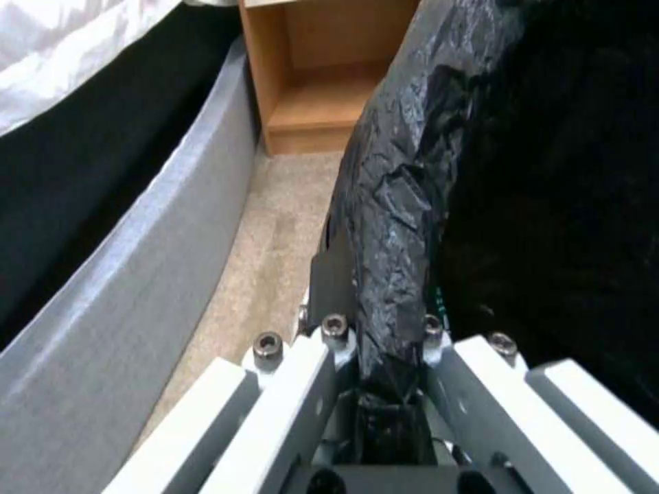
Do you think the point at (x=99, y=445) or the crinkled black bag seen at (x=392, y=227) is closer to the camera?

The crinkled black bag seen at (x=392, y=227) is nearer.

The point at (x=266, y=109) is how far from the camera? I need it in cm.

About 84.9 cm from the camera.

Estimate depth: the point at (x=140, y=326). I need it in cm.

Maybe 45.5 cm.

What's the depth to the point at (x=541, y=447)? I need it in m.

It's about 0.060 m away.

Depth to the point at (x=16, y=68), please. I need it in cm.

Approximately 31.0 cm.

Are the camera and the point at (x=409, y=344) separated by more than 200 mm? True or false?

False

